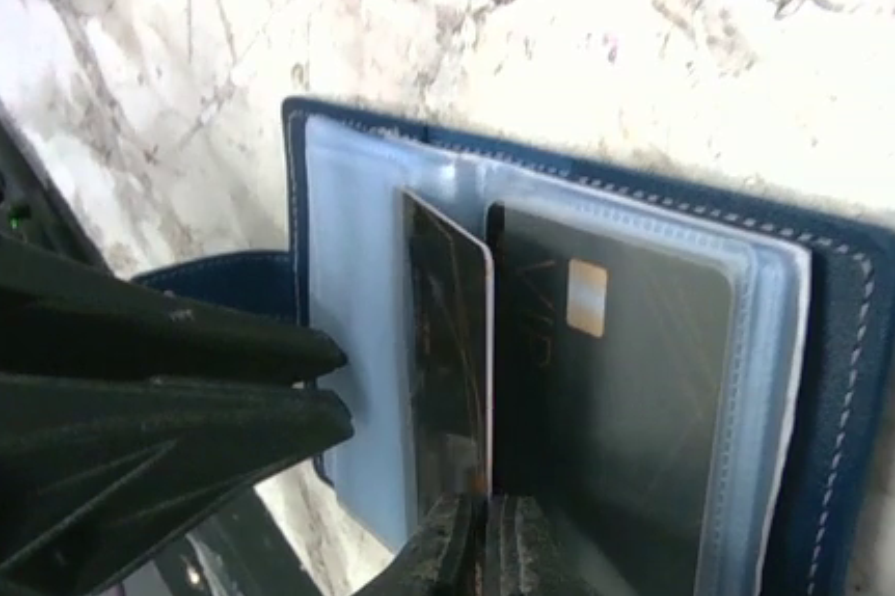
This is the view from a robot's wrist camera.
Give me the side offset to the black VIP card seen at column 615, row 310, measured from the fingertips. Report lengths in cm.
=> right: 2.1 cm
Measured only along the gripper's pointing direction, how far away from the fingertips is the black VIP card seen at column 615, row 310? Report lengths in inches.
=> 0.7 in
